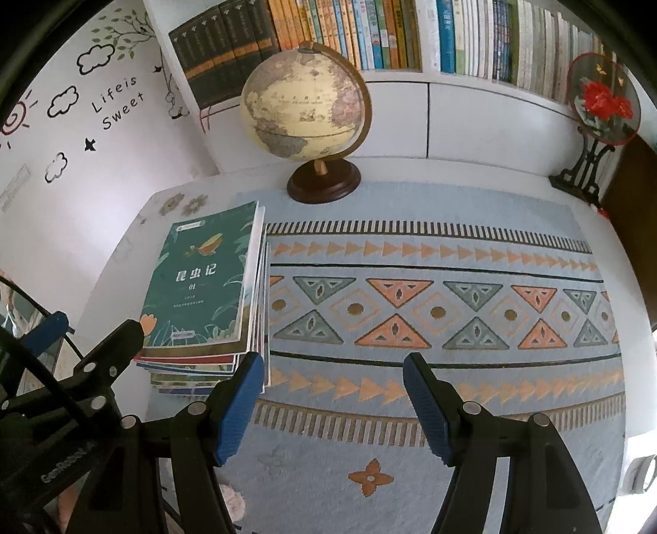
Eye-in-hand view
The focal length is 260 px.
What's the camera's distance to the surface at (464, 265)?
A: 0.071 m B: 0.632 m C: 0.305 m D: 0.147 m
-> C
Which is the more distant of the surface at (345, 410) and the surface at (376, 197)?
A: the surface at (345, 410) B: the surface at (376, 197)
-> B
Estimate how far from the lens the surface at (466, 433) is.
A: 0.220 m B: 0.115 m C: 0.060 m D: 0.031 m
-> C
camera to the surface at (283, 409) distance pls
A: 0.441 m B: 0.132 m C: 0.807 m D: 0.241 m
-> D
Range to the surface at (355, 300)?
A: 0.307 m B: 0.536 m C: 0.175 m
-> A
